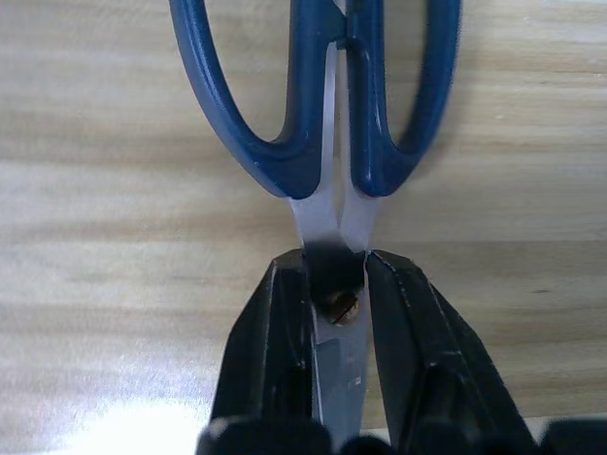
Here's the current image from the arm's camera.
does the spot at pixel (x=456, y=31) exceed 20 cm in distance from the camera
No
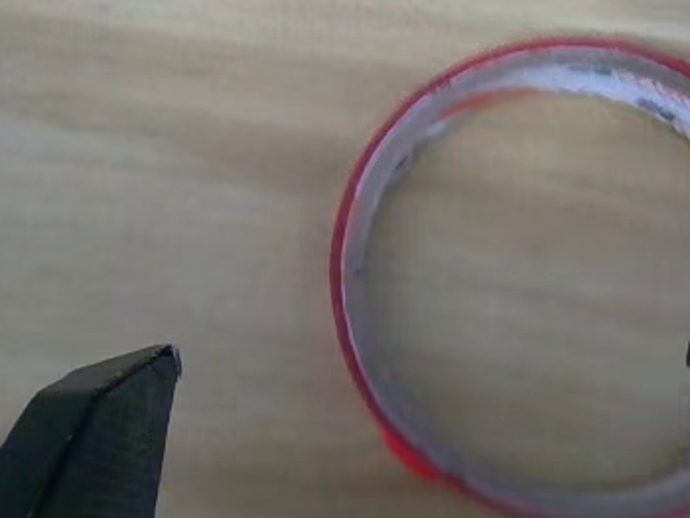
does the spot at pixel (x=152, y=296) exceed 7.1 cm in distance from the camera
Yes
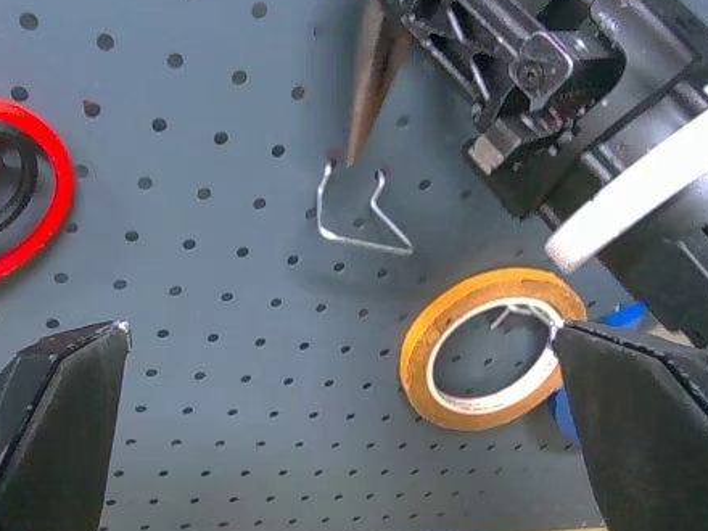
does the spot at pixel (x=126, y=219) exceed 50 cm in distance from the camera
No
